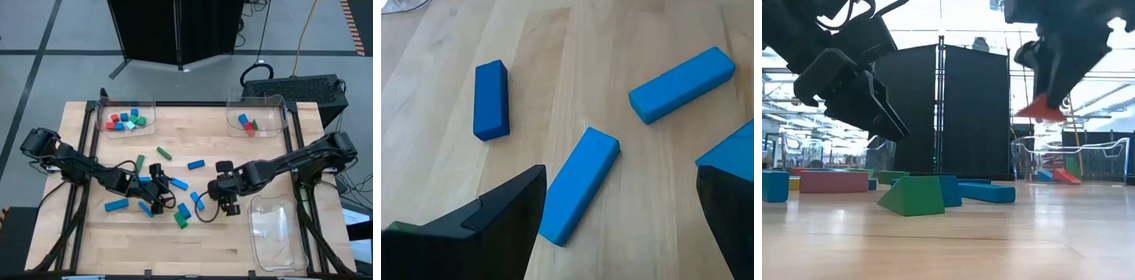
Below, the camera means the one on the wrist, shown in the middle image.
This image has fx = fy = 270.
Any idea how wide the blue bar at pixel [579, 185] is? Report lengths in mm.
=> I'd put it at 27 millimeters.
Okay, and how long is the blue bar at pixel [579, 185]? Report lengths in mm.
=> Probably 75 millimeters.
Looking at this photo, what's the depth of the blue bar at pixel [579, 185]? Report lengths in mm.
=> About 167 millimeters from the camera.
